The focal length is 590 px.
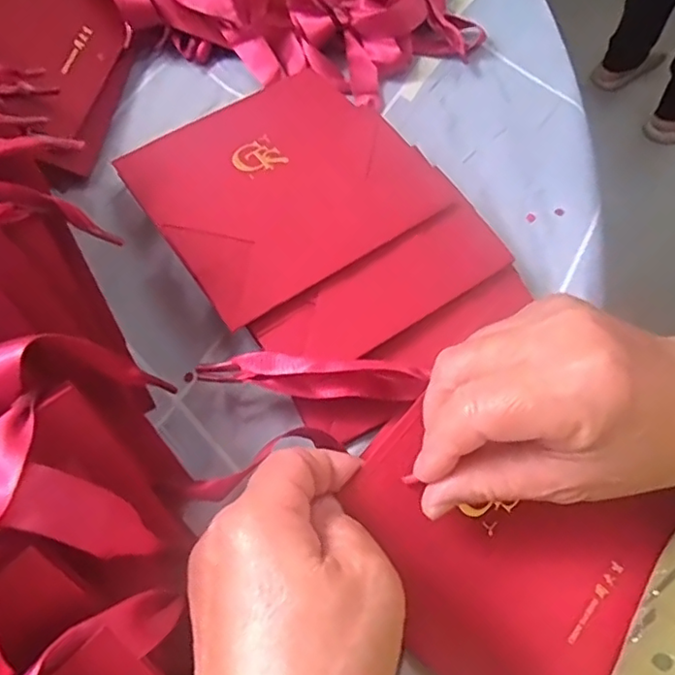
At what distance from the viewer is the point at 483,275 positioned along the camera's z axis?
31.2 cm

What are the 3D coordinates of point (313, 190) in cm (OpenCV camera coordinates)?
(-1.3, -7.8, 31.5)

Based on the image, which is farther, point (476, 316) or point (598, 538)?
point (476, 316)

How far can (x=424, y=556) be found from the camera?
25.1cm

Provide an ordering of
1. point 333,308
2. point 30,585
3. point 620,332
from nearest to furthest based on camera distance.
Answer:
point 30,585 → point 620,332 → point 333,308

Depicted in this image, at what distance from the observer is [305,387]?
10.81 inches

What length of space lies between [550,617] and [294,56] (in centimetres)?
36.2

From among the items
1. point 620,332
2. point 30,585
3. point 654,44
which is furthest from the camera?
point 654,44

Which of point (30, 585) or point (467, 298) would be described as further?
point (467, 298)

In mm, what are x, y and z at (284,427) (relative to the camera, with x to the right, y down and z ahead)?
(-26, 44, 293)

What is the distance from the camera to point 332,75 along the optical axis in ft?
1.289

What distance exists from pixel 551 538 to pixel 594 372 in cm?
10.7

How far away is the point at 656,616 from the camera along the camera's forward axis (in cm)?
23.4

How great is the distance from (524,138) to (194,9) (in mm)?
235

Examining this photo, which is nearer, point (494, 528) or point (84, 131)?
point (494, 528)

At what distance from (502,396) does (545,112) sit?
270 millimetres

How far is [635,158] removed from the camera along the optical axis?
5.384 feet

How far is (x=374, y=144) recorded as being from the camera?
33.1cm

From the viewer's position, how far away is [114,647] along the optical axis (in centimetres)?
17.8

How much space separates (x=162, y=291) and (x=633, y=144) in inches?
66.35

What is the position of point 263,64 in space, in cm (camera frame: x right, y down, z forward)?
(-5.0, -18.4, 39.8)

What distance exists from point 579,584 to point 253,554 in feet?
0.529

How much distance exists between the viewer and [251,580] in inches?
6.90
